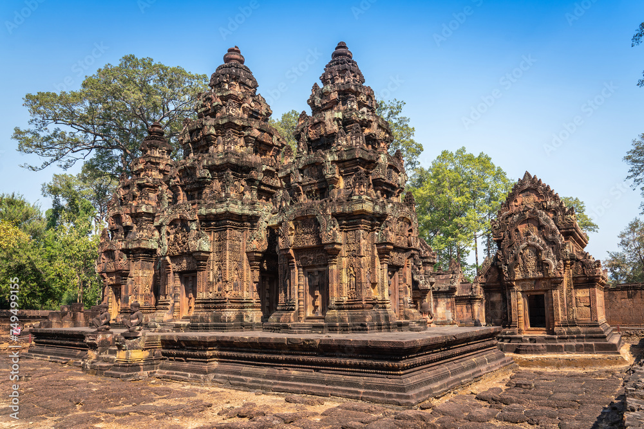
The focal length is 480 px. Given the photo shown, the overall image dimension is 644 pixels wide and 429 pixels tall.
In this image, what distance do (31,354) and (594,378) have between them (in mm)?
17833

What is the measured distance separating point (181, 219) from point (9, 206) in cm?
2563

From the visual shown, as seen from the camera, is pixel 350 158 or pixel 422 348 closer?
pixel 422 348

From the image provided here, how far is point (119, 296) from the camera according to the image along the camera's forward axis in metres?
20.5

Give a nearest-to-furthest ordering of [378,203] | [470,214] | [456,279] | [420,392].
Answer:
[420,392] < [378,203] < [456,279] < [470,214]

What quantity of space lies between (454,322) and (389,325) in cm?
1117

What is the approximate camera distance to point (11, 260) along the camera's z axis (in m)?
27.7

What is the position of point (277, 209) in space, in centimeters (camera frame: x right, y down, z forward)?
(-129, -15, 1408)

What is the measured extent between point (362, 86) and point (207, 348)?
8.58m

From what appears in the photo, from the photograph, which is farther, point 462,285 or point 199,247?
point 462,285

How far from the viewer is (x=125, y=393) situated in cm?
910

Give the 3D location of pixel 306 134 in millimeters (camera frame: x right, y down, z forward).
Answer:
(-467, -2385, 14273)

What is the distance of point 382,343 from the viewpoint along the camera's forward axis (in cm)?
813

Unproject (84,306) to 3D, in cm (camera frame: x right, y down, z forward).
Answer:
(-1527, 593, 3100)

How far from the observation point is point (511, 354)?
15.5 meters

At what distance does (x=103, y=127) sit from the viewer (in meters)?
32.0

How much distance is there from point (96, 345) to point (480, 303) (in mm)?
15735

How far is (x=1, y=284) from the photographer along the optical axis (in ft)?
90.2

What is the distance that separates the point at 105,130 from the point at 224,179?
68.4 feet

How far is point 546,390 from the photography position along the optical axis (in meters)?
9.18

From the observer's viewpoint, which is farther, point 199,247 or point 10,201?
point 10,201

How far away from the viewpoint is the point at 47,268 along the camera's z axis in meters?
28.9

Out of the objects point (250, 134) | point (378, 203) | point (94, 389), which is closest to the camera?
point (94, 389)
